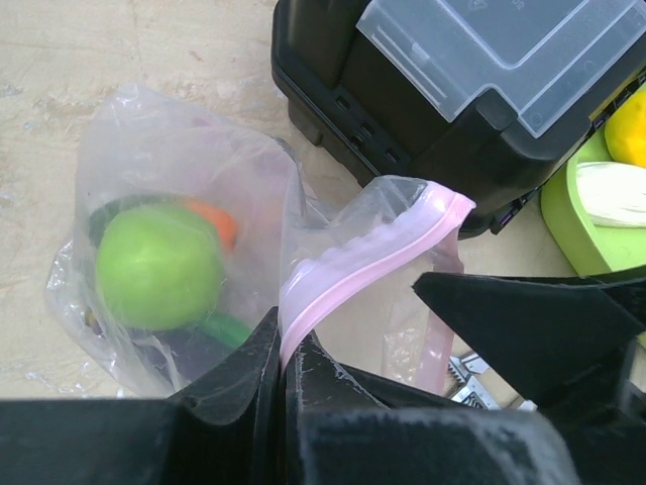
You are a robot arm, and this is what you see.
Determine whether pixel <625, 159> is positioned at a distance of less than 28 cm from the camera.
no
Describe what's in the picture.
Black gripper fingers are at the pink edge of a see-through bag holding a round green item and other colourful things, with a black toolbox and a green container nearby on a pale surface.
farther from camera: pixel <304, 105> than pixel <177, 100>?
no
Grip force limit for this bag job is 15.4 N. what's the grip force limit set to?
The grip force limit is 15.4 N.
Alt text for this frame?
A black gripper at a clear plastic bag with a pink edge, beside a black toolbox.
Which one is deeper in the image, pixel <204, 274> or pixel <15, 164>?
pixel <15, 164>
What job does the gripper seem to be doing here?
Opening or closing a plastic bag
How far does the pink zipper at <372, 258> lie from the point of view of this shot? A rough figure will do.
~12 cm
